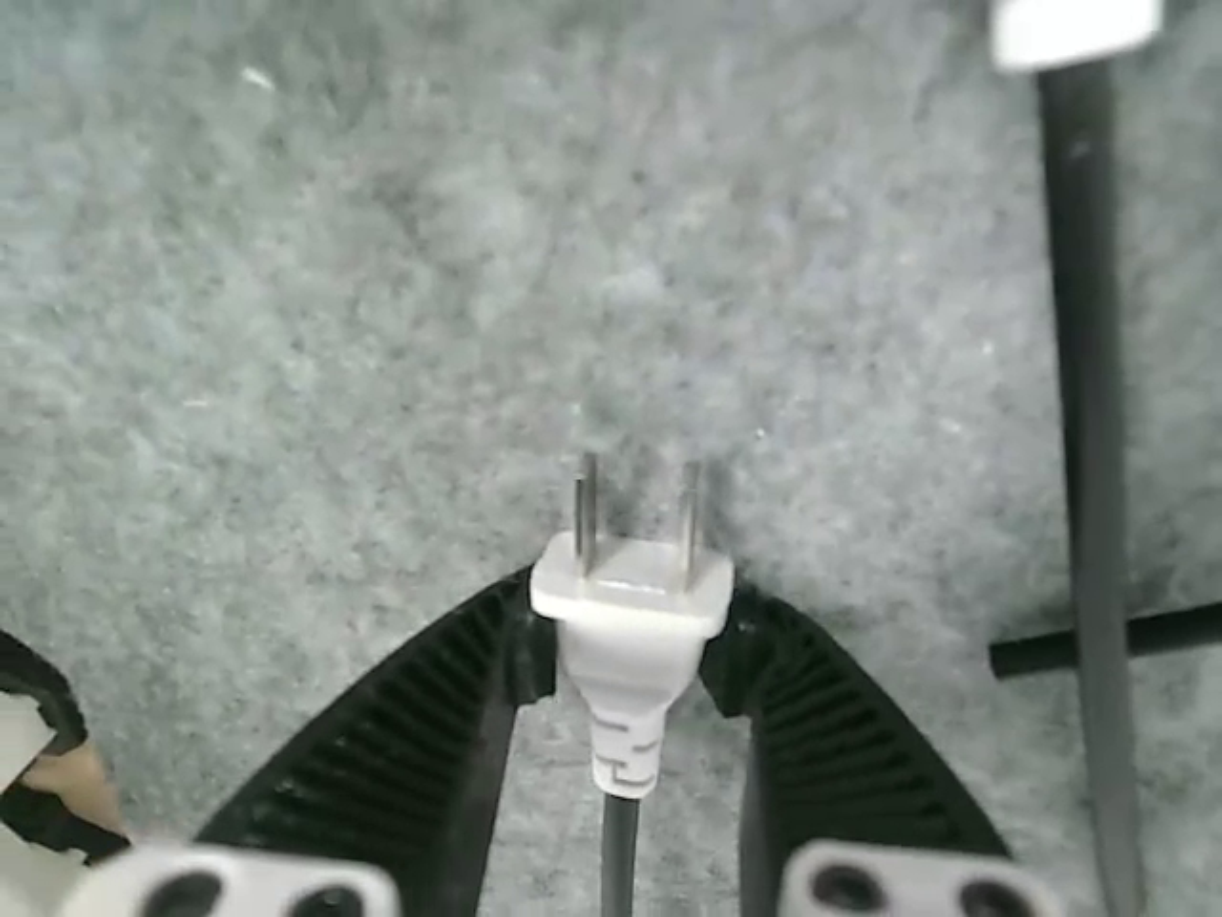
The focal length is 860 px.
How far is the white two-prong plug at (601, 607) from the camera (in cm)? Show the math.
Physical span ≈ 2.3 cm
Edges: (531, 577), (701, 650)
Apparent span = √((701 - 531)² + (650 - 577)²) = 185 px
Distance = focal length × physical span / apparent span = 860 × 2.3 / 185 = 10.7 cm
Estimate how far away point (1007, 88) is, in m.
0.080
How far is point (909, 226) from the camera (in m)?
0.088
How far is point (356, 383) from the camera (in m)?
0.109
